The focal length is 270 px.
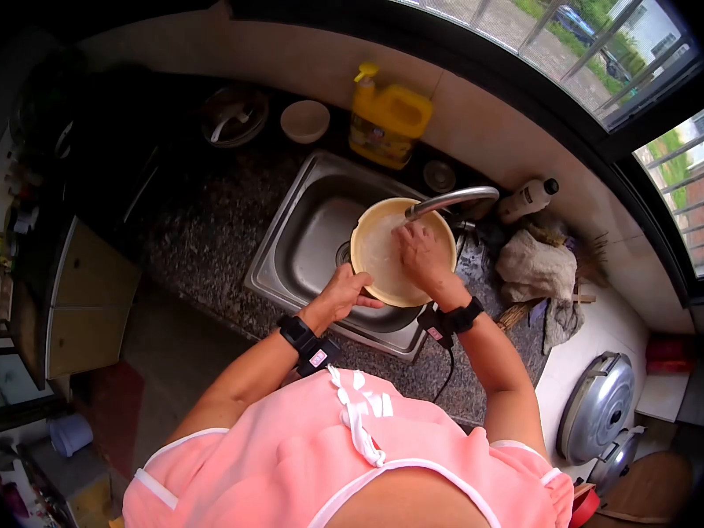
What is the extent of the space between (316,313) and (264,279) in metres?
0.223

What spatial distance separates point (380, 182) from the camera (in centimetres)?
63.2

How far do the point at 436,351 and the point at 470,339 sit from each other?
22.4cm

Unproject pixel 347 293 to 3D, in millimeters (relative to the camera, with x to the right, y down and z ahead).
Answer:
(-7, 44, 403)

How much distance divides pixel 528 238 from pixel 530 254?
0.144ft

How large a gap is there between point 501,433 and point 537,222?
0.480m

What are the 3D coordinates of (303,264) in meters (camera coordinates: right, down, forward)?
(-0.129, 0.002, 0.710)

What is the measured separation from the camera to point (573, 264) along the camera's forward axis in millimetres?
461

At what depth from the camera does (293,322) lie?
1.215ft

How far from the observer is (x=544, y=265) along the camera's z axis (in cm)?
47.0

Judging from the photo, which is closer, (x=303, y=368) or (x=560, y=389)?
(x=303, y=368)

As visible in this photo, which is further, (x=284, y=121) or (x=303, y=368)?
(x=284, y=121)

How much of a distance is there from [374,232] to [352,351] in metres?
0.251

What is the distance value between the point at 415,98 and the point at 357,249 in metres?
0.285

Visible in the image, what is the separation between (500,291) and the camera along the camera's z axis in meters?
0.578

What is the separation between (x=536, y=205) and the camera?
45.7cm

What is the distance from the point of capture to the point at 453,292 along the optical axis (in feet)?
1.189

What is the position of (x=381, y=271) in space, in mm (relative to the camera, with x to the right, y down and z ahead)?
(51, 13, 470)

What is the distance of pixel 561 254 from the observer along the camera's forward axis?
0.483 m

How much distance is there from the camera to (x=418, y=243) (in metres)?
0.411
